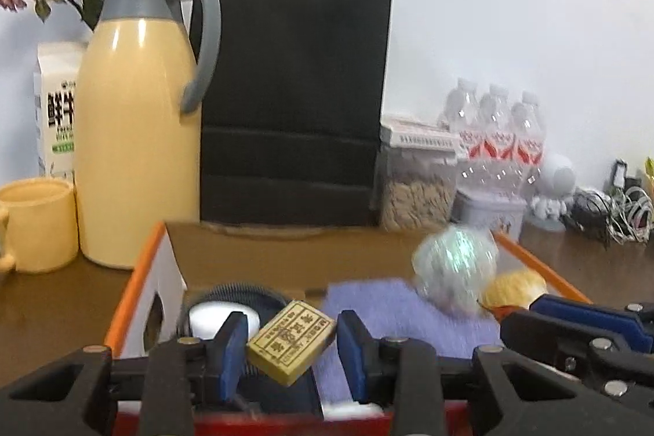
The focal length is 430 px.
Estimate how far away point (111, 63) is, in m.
0.367
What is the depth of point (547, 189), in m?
0.664
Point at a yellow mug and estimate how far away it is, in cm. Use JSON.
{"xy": [36, 226], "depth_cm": 37.9}
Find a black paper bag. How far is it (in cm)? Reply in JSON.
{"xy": [297, 105], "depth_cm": 53.7}
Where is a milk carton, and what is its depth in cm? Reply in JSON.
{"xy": [56, 116], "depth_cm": 44.6}
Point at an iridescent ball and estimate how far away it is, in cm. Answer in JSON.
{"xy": [456, 265], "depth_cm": 26.8}
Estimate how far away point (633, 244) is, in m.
0.626
